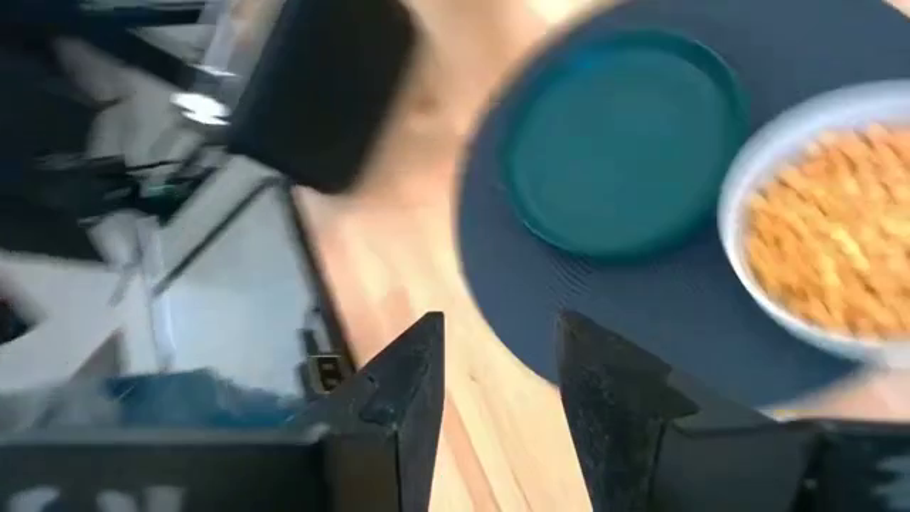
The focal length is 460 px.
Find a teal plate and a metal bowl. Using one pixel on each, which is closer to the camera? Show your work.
Teal plate: at (630, 128), depth ≈ 39.3 cm
Metal bowl: at (850, 107), depth ≈ 27.5 cm
Comparison: 27.5 < 39.3
Answer: metal bowl
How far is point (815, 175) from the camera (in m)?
0.30
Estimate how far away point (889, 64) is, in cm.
31.8
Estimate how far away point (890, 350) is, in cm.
23.8
